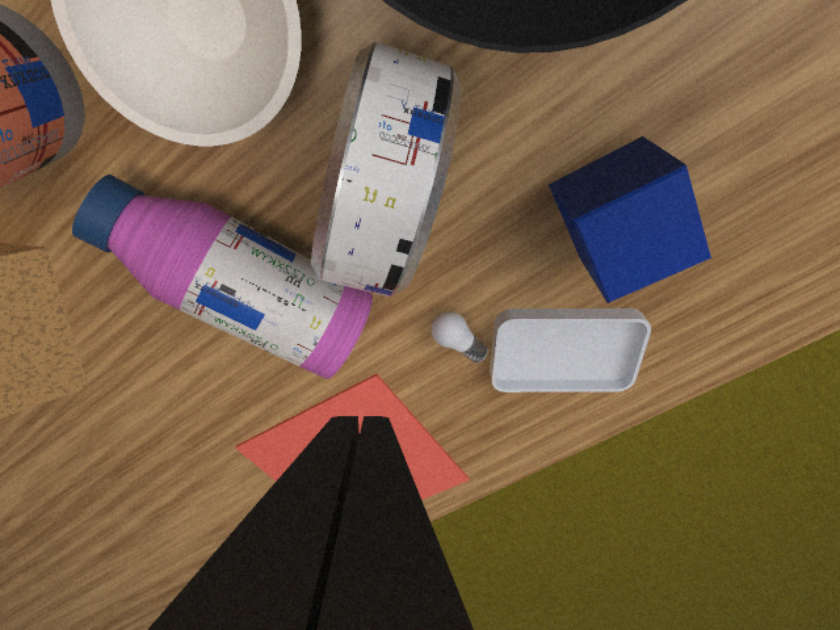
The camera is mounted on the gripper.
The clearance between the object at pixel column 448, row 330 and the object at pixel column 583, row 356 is 4 millimetres.
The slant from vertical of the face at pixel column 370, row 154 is 66°.
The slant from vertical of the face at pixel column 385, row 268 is 67°.
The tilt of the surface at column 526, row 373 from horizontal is 2°.
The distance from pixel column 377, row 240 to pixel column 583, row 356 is 175 millimetres.
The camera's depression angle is 57°.
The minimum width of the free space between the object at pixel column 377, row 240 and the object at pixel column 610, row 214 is 58 millimetres.
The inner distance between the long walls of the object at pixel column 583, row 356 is 46 millimetres.
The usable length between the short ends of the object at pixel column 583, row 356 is 78 millimetres.
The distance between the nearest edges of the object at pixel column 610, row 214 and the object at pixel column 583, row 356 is 30 millimetres.
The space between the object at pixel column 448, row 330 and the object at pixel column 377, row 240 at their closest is 51 millimetres.
